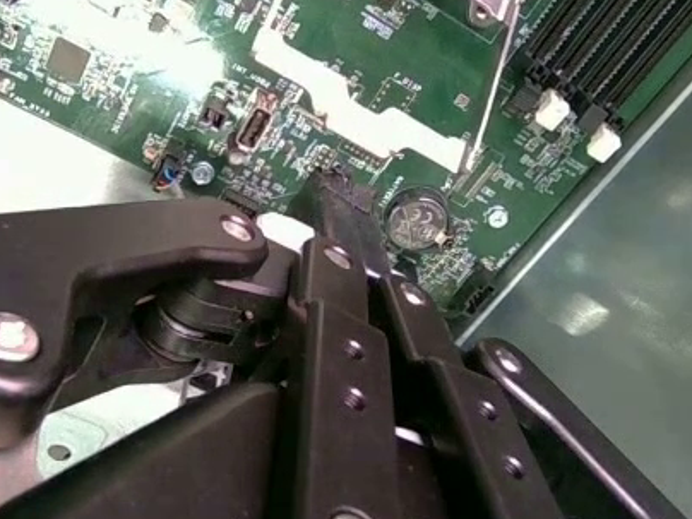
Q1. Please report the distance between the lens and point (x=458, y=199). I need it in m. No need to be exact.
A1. 0.23 metres

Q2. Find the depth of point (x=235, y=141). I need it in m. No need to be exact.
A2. 0.20 metres

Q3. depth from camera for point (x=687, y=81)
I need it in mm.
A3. 212 millimetres

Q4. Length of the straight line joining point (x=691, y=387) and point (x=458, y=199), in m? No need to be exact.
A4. 0.09 metres

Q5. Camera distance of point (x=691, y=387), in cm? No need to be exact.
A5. 17 centimetres

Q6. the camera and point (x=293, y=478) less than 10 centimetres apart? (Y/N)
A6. Y

